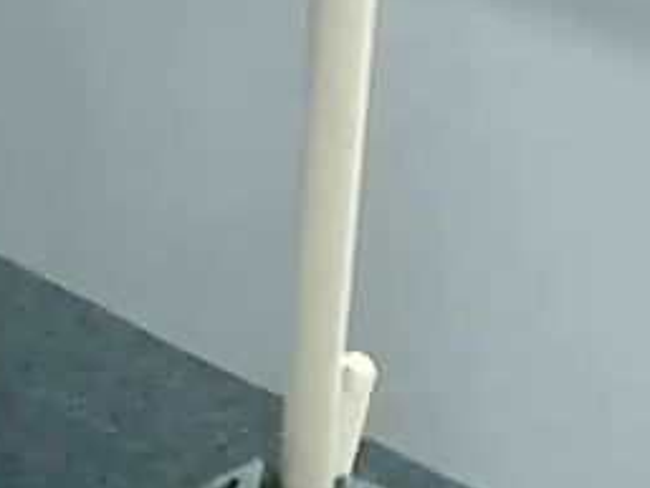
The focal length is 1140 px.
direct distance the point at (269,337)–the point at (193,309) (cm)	4.2
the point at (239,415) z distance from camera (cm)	50.2
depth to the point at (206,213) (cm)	50.1
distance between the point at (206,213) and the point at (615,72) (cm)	20.2
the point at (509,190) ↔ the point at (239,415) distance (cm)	16.7
